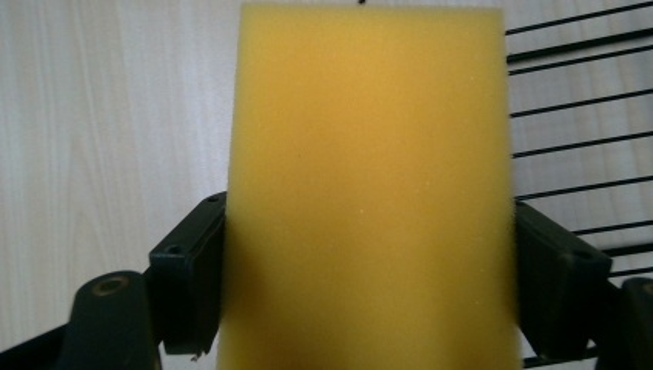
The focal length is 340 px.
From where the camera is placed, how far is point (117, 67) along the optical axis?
19.8cm

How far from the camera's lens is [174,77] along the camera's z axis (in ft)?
0.64

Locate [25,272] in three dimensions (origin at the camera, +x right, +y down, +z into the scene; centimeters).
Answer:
(-17.6, 5.1, 19.5)

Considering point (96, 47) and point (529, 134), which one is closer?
point (529, 134)

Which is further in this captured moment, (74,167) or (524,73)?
(74,167)

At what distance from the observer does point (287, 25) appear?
2.83 inches

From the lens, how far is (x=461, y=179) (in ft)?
0.22

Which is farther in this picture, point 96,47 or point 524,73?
point 96,47

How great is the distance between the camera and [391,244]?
66 mm

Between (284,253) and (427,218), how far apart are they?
1.16 inches

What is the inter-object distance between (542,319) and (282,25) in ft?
0.26

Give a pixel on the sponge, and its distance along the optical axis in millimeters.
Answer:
[370, 191], 67 millimeters

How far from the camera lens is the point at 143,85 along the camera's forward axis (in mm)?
196

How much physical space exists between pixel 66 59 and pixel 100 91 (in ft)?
0.10

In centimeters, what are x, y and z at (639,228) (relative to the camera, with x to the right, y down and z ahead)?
(15.6, 2.2, 16.5)

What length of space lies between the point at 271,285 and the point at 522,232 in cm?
5.3

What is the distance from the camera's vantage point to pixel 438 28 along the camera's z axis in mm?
71

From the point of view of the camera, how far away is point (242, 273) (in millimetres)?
69
